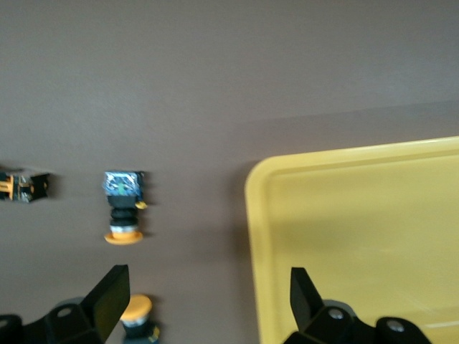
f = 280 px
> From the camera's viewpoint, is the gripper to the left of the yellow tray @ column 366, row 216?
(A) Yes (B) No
(A)
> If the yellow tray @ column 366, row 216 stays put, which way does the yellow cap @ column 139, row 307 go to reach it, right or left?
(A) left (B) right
(B)
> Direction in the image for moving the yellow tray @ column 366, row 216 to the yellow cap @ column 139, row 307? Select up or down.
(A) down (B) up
(A)
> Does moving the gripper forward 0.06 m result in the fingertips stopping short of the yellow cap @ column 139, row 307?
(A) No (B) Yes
(B)
